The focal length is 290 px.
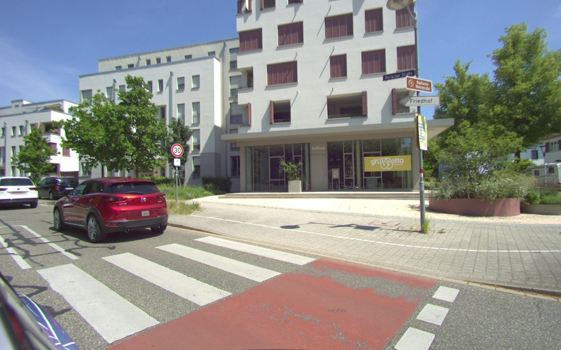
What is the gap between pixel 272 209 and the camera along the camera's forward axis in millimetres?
13457

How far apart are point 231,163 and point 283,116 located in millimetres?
8271

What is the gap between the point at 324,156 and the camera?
68.5 feet

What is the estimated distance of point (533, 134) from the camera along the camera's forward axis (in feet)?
67.2

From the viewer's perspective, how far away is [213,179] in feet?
84.9

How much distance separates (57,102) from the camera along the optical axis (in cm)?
4486

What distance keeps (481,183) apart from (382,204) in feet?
14.8

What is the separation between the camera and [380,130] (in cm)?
1899

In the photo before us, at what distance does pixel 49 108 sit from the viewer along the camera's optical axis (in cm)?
4527

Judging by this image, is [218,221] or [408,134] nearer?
[218,221]

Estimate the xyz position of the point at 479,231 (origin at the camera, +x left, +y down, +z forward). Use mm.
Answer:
(-5195, 1431, 7449)

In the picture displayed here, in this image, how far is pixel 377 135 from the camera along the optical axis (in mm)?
19824

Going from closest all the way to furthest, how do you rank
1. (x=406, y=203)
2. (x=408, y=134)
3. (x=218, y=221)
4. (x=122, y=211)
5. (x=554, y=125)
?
(x=122, y=211) → (x=218, y=221) → (x=406, y=203) → (x=408, y=134) → (x=554, y=125)

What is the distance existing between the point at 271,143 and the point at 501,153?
14210 mm

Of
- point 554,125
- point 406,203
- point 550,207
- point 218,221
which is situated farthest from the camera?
point 554,125

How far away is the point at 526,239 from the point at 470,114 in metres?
29.9

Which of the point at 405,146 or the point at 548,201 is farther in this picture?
the point at 405,146

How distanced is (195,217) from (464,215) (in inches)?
383

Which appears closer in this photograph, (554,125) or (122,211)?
(122,211)

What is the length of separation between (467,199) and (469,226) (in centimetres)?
252

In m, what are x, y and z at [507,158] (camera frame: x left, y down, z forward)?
(-9.18, -0.60, 11.59)

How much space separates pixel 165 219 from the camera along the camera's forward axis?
6791 mm

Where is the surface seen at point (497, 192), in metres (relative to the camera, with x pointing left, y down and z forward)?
(-7.58, 0.61, 9.98)
